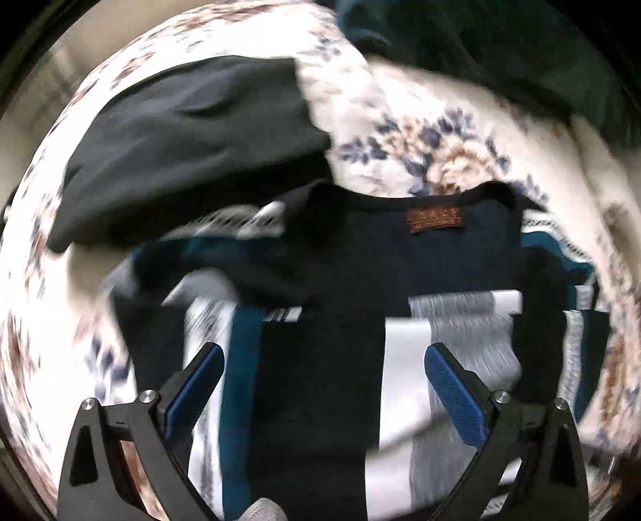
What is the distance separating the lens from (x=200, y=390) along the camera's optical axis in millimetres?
79

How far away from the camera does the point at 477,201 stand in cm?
17.9

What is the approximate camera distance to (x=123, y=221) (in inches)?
6.06

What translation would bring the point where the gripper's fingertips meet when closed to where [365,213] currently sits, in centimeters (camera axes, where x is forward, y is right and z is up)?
(4.9, 3.2, 7.9)

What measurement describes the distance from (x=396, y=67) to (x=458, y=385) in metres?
0.334

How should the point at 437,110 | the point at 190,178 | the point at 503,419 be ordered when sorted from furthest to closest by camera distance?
the point at 437,110 > the point at 190,178 > the point at 503,419

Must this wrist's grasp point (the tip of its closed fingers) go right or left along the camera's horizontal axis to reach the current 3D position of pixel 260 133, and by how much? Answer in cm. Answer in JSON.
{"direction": "left", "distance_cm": 5.0}

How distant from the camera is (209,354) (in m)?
0.094

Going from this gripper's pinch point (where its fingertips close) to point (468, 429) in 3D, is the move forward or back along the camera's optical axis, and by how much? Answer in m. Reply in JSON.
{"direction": "back", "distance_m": 0.070}

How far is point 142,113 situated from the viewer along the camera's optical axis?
0.174m

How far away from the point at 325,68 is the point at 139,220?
26.1cm

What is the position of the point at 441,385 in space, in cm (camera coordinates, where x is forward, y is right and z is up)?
(8.8, 5.1, -4.9)

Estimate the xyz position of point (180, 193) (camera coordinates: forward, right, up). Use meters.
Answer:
(0.155, -0.107, 0.059)

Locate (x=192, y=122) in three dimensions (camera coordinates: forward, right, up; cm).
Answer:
(16.1, -11.4, 13.0)

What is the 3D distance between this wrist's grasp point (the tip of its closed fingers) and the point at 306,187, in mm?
108

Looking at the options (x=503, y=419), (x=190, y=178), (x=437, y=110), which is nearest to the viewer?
(x=503, y=419)

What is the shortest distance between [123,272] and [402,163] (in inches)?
9.71

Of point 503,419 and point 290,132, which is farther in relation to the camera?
point 290,132

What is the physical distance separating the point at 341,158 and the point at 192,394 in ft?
0.620

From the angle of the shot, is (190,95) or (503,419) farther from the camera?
(190,95)

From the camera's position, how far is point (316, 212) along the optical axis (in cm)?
17.6

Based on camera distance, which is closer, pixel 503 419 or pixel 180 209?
pixel 503 419

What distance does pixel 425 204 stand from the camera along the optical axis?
177 mm

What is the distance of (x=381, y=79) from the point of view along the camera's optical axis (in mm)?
211

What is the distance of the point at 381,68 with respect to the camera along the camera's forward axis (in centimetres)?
21.6

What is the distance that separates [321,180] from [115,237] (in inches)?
7.78

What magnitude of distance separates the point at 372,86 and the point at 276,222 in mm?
193
